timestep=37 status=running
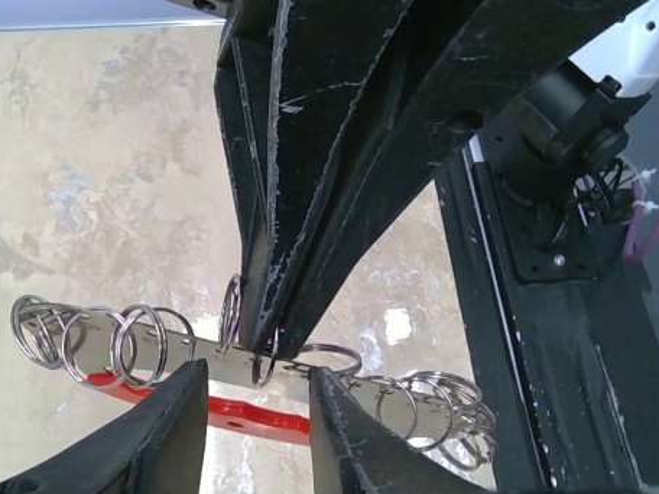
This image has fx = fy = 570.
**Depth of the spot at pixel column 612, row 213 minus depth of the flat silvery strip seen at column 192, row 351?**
37 cm

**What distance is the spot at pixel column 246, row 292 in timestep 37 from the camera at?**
14 cm

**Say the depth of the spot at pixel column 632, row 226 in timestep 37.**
51 cm

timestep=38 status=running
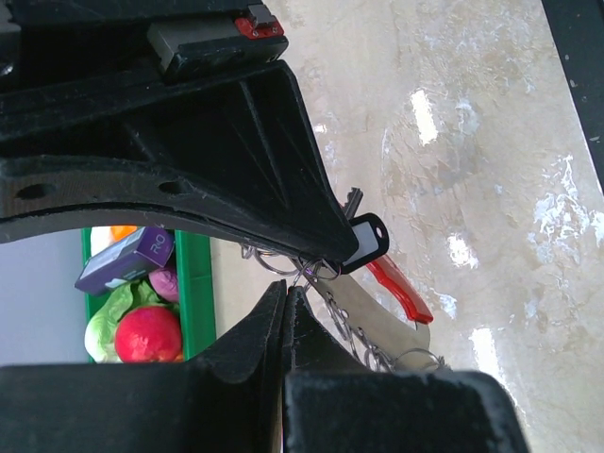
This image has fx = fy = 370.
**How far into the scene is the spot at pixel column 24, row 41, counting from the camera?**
8 cm

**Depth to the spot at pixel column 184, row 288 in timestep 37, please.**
47 cm

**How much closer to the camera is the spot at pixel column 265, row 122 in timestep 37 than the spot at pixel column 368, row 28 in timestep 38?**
26 cm

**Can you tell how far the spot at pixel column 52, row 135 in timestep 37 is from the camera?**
54 cm

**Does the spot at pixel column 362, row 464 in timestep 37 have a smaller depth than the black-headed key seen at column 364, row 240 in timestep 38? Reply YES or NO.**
YES

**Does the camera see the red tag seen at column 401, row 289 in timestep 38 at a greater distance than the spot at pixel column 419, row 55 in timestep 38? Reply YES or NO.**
NO

